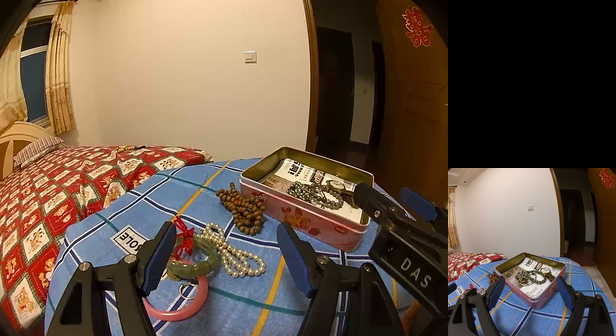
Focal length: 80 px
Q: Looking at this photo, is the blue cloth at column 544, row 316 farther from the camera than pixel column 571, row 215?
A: no
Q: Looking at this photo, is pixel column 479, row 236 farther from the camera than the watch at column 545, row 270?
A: yes
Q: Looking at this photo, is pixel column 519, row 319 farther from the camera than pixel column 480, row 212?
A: no
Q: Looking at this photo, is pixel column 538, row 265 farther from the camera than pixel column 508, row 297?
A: yes
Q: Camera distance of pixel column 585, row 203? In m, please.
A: 1.892
